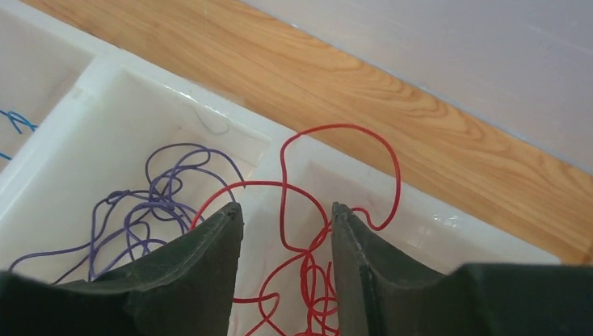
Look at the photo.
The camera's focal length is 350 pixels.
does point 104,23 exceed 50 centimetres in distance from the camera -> Nope.
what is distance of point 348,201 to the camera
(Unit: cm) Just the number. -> 17.4
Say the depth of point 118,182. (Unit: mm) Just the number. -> 228
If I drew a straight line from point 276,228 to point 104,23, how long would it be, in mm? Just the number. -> 277
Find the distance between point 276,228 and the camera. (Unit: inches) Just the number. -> 6.1
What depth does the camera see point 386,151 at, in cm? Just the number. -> 24.1
